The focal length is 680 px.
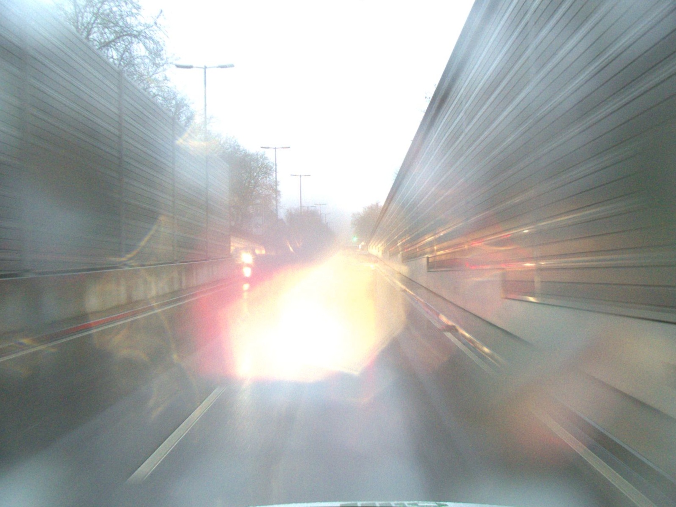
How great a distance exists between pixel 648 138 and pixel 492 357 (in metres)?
4.35

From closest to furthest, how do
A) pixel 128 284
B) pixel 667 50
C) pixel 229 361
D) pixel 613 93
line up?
1. pixel 667 50
2. pixel 613 93
3. pixel 229 361
4. pixel 128 284

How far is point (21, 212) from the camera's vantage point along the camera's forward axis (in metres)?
11.7

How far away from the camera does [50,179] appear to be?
12874mm

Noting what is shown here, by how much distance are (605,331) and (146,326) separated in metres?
13.5

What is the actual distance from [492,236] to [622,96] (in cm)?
669

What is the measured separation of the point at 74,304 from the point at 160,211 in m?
7.02

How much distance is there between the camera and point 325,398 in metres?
7.21

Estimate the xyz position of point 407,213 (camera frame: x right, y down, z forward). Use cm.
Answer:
(342, -185, 3362)

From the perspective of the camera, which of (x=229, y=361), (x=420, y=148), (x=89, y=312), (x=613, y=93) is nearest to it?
(x=613, y=93)

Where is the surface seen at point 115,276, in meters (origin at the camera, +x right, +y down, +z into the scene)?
(-5.11, 0.52, 15.87)

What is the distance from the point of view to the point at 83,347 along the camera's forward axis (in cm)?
1395

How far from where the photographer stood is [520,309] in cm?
1097

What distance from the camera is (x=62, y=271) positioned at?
43.8ft

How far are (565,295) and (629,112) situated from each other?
272 centimetres

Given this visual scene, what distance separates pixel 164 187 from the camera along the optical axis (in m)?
20.7

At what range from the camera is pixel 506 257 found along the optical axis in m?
12.0

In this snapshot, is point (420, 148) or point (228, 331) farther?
point (420, 148)

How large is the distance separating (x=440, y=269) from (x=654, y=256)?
50.0 feet

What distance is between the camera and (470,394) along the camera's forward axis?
7380 mm

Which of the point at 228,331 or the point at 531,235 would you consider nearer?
the point at 531,235

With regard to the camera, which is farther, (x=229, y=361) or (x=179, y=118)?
(x=179, y=118)

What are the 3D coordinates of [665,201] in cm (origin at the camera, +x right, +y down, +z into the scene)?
(285, -43, 584)
